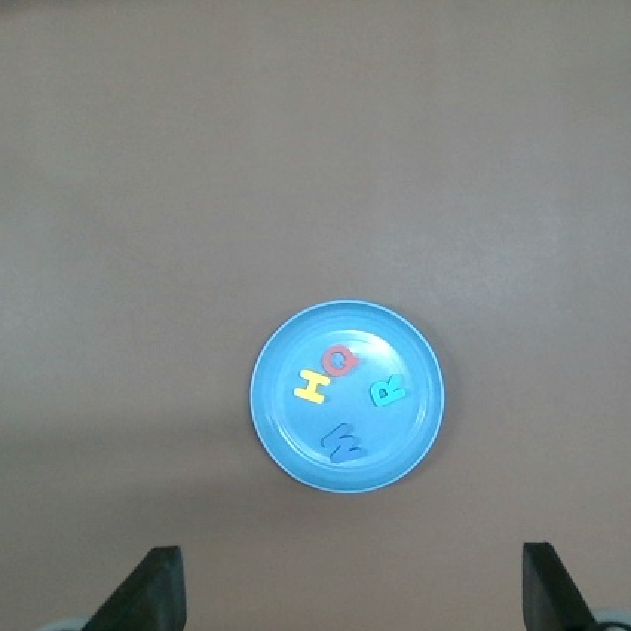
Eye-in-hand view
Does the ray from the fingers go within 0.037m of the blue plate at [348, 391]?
Nope.
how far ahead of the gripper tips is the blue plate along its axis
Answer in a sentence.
Ignoring sideways offset, the blue plate is ahead of the fingertips along the gripper's axis by 0.438m.
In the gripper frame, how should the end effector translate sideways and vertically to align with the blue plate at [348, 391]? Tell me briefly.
You'd move 0.031m left and 0.042m down.
